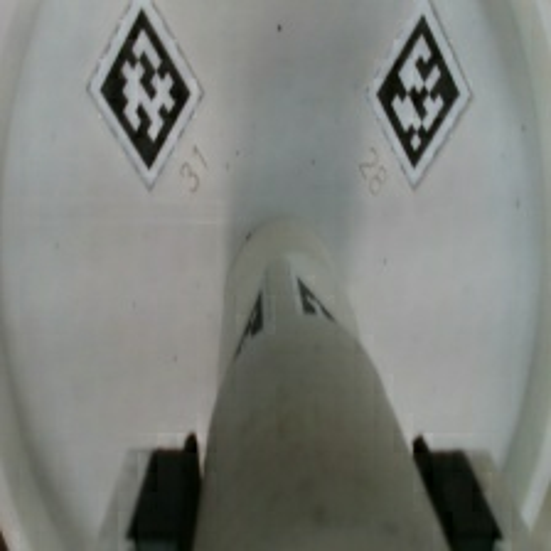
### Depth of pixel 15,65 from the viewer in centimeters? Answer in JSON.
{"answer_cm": 11.8}

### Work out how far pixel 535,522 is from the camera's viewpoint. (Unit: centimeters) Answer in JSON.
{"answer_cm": 14.8}

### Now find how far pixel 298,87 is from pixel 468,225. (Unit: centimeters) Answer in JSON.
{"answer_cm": 6.7}

